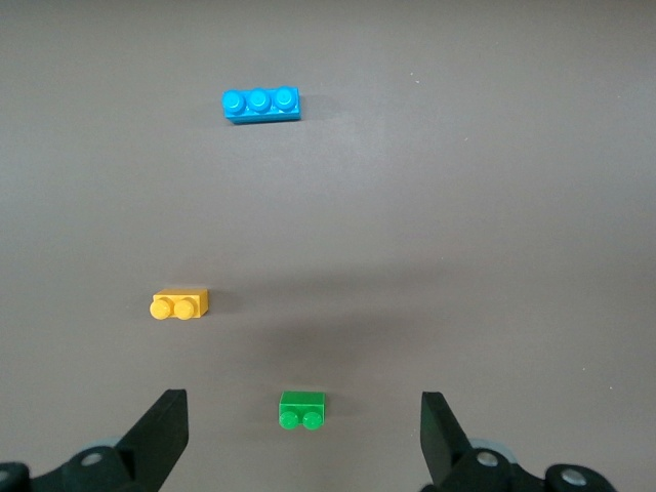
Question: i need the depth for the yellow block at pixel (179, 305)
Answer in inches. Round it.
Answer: Estimated at 21 in.

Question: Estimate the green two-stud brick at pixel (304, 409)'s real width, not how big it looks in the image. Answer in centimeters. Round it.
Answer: Maybe 6 cm.

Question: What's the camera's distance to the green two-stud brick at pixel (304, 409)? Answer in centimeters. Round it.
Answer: The camera is 55 cm from the green two-stud brick at pixel (304, 409).

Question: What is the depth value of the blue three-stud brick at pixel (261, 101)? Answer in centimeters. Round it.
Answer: Depth: 49 cm.

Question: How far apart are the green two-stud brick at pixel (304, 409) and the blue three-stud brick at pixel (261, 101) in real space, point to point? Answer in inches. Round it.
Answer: Just about 16 in.

